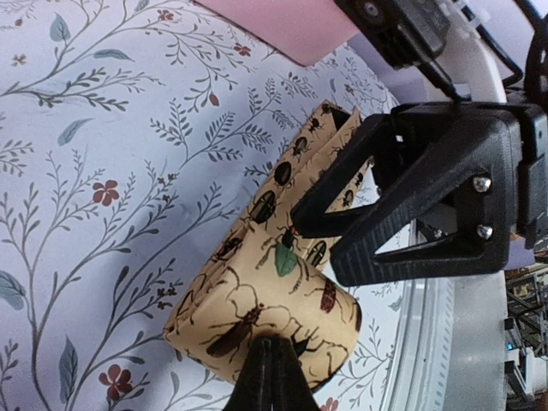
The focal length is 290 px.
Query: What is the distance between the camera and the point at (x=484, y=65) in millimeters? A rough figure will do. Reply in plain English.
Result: Roughly 104 mm.
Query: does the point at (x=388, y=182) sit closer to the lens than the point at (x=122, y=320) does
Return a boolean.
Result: false
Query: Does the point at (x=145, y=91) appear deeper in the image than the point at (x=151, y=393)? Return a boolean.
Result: true
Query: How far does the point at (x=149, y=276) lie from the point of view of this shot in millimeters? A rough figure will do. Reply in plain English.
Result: 126 mm from the camera.
